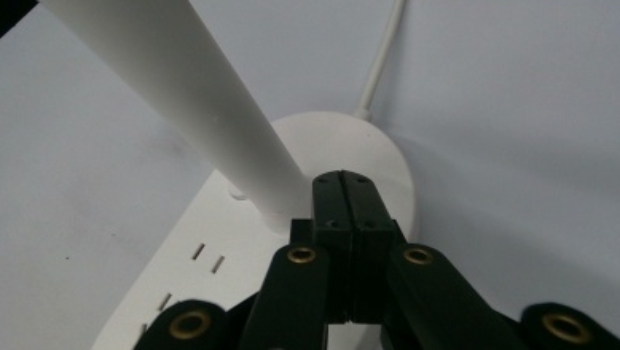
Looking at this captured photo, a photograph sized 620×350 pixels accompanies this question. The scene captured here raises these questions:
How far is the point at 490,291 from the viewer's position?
0.133 m

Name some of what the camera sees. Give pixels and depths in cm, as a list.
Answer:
- stem [230,134]: 9.0 cm

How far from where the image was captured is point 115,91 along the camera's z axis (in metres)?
0.288

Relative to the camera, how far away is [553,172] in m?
0.146

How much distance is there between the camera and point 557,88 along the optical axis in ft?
0.533

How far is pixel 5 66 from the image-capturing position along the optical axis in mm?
390

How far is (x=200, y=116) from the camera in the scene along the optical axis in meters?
0.082

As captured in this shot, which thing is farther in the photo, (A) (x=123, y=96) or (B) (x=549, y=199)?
(A) (x=123, y=96)

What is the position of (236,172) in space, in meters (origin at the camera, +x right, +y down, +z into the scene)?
(-0.022, -0.001, 0.104)

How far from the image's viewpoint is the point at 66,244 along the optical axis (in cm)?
22.0

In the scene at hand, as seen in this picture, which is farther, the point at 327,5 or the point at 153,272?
the point at 327,5

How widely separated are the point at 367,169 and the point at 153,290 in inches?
4.09

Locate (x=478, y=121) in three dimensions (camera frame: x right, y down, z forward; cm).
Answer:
(8.1, -2.6, 16.8)

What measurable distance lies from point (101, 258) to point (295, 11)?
0.214 meters

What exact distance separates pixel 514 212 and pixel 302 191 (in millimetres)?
91

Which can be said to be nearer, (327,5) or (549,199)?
(549,199)

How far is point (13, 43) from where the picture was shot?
413 millimetres

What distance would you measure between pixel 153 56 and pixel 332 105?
0.142 meters
